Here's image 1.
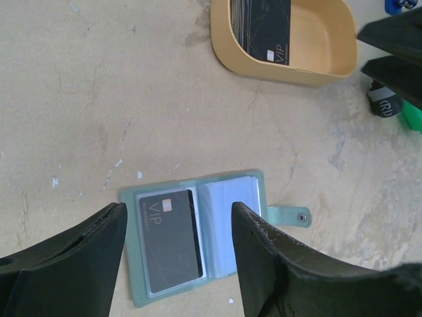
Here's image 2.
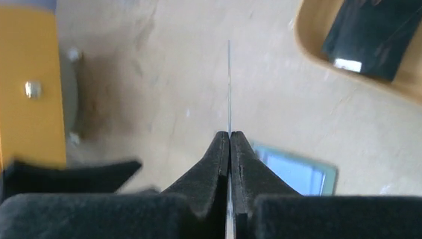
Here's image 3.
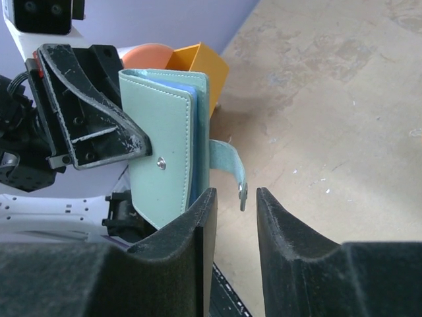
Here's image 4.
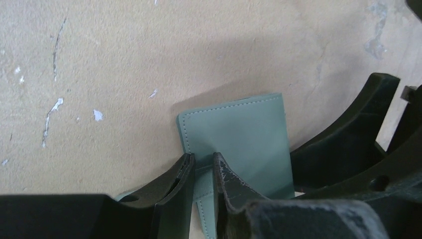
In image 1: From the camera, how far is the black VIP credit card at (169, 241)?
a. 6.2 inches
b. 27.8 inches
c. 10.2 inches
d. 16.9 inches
c
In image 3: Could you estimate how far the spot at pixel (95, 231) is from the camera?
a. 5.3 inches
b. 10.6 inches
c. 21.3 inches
c
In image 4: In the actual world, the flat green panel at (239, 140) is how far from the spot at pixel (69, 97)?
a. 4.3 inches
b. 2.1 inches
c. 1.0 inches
a
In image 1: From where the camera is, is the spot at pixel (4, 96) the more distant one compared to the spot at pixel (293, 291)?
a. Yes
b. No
a
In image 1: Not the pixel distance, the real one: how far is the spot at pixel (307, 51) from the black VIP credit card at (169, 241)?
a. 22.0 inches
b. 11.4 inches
b
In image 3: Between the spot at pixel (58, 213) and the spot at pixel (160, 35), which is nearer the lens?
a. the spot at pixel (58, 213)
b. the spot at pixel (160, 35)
a
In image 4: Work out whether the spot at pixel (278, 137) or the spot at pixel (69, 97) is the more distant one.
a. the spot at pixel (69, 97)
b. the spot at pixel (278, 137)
b
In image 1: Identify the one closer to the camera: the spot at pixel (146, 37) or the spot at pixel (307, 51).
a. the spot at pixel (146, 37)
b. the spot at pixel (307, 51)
a
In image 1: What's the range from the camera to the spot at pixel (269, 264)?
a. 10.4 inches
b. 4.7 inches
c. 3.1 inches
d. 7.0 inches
c
